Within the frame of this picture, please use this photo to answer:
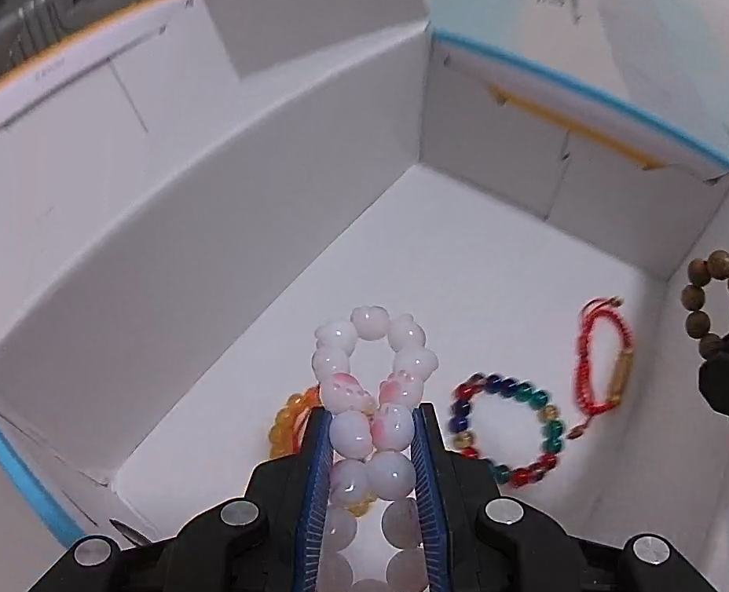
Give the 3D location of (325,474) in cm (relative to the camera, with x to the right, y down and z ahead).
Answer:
(-0.9, 4.0, 10.3)

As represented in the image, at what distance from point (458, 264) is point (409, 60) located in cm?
14.2

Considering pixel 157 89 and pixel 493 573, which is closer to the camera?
pixel 493 573

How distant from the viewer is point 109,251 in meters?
0.170

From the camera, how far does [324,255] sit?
0.320 metres

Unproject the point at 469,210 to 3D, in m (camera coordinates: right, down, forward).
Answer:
(0.078, -0.064, 0.352)

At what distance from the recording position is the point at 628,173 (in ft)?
0.911

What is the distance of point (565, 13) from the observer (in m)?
0.241

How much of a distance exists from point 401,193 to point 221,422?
211mm

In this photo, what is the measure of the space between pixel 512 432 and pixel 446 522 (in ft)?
0.602

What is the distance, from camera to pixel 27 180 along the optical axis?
308 millimetres

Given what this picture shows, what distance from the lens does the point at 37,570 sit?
18.0cm

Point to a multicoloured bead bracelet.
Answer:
(504,430)

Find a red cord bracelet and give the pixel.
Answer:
(602,367)

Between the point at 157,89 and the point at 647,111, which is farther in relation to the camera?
the point at 157,89

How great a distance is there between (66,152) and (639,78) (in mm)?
420

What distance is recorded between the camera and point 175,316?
223 mm

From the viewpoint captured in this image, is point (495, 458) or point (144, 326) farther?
point (495, 458)

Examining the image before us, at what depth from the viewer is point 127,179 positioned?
1.224ft

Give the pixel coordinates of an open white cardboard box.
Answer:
[217,234]

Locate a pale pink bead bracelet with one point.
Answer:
[375,344]
